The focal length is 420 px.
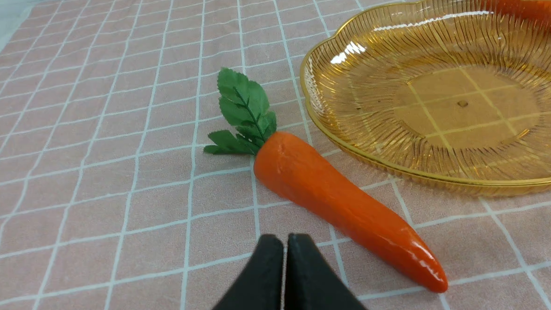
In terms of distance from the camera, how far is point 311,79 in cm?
34.6

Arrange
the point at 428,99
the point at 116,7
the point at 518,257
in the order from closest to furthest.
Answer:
1. the point at 518,257
2. the point at 428,99
3. the point at 116,7

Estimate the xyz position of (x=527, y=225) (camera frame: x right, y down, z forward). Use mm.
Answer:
(146, 41, 244)

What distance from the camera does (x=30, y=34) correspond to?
1.969 feet

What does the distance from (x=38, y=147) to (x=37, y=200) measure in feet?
0.25

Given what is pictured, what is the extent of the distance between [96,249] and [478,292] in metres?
0.24

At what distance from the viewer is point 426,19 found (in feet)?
1.25

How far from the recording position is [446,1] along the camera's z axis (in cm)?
38.3

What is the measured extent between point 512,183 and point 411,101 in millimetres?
133

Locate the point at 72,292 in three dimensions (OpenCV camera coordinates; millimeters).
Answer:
(-127, 86, 263)

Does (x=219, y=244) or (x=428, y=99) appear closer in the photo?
(x=219, y=244)

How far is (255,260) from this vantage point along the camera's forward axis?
0.10m

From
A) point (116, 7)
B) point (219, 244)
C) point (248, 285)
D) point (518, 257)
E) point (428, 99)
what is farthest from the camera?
point (116, 7)

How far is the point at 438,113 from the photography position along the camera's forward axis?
32.7 cm

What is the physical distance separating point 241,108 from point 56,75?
1.001 feet

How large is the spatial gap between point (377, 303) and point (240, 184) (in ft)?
0.42

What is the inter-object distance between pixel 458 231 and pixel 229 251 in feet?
0.46

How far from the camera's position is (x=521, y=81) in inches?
13.33

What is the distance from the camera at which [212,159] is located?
0.33 m

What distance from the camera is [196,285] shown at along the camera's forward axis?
0.827 ft

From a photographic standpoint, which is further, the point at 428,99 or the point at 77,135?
the point at 77,135

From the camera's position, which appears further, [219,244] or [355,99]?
[355,99]

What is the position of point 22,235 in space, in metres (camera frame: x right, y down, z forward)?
(-0.184, 0.059, 0.307)
